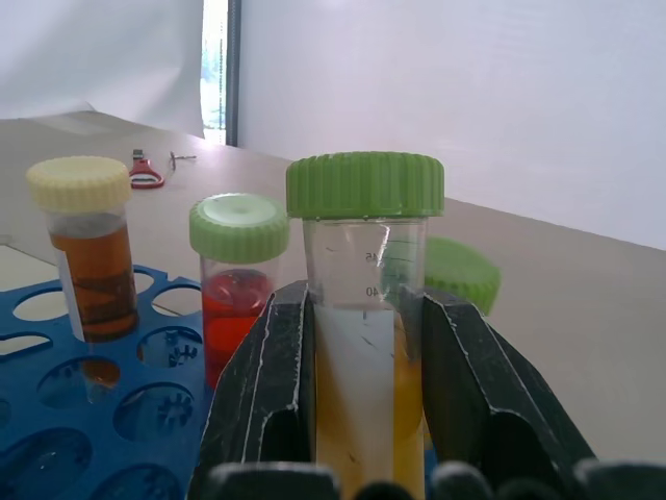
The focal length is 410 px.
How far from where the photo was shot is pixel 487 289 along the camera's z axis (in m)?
0.130

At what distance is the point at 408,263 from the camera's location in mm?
80

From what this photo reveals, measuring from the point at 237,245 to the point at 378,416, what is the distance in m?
0.078

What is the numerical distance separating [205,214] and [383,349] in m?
0.089

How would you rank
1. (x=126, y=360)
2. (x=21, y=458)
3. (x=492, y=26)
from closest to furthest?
1. (x=21, y=458)
2. (x=126, y=360)
3. (x=492, y=26)

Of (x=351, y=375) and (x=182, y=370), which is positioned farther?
(x=182, y=370)

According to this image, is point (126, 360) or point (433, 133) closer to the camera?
point (126, 360)

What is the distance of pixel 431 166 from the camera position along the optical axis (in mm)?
78

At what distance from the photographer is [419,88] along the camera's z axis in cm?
77.5

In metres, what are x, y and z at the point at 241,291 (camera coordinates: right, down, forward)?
(-0.032, 0.015, 0.152)

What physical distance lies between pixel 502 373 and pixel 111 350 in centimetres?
16.7

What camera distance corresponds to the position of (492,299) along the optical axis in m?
0.135

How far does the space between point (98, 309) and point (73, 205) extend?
0.048 m

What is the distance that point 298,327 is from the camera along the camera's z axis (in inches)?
2.90

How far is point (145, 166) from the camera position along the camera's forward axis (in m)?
0.511

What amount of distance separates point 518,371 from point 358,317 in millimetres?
29

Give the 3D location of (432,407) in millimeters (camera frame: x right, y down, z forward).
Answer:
(20, 31, 80)

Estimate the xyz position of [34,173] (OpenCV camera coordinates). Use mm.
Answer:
(-111, -29, 153)

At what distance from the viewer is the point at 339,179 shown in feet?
0.248

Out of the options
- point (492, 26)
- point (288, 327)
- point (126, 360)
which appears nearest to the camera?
point (288, 327)

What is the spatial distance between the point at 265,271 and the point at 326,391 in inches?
2.83

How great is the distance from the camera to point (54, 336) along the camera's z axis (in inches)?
7.06

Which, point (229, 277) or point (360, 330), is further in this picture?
point (229, 277)
